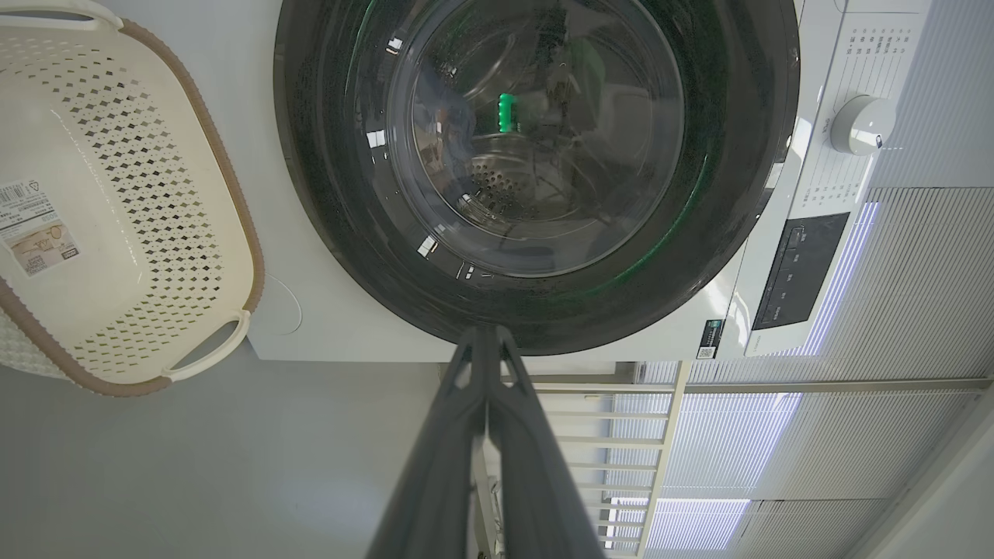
distance from camera to the round knob near x=864, y=119:
31.4 cm
spatial distance the white washing machine near x=643, y=249 to the round knob near x=864, y=119:
21.5 cm
the round knob near x=864, y=119 width estimate:
5.0 cm
